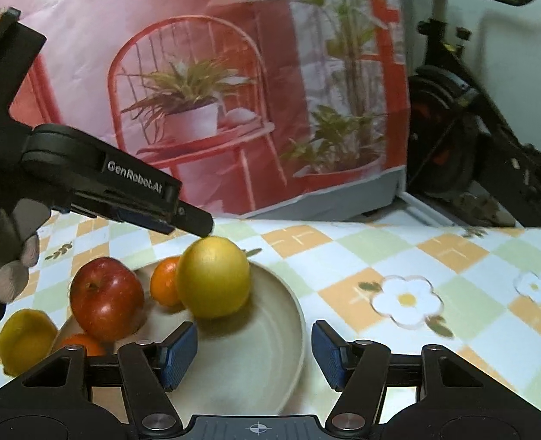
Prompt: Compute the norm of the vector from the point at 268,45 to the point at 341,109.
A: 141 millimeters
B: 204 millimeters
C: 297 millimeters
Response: C: 297 millimeters

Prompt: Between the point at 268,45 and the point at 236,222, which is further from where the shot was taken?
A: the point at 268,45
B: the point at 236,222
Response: A: the point at 268,45

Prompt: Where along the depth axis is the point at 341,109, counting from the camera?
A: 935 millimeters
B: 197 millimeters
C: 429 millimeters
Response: A: 935 millimeters

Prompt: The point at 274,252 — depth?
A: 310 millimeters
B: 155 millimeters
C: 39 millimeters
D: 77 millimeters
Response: A: 310 millimeters

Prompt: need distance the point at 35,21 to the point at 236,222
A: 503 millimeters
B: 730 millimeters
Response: B: 730 millimeters

